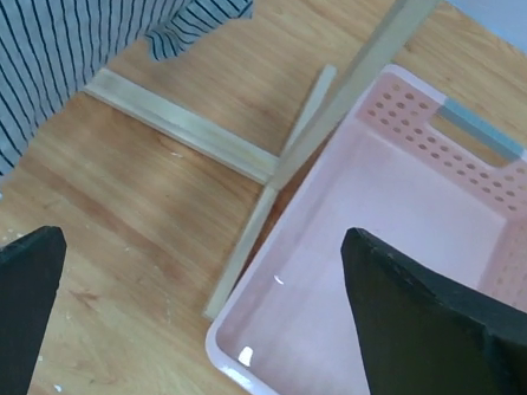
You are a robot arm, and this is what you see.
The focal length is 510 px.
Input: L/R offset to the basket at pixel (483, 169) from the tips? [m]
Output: right 0.248
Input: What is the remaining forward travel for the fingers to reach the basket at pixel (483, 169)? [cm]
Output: 22.5
